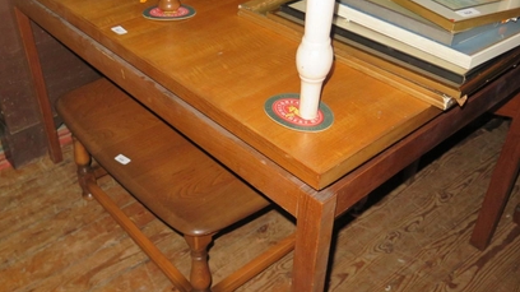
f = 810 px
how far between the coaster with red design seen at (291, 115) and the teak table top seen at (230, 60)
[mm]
187mm.
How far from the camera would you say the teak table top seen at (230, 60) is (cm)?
133.9cm.
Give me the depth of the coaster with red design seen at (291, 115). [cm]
120.0cm.
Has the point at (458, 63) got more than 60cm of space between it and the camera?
Yes.
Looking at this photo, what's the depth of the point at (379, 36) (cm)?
129.7cm.
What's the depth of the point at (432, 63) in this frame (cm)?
123.1cm.
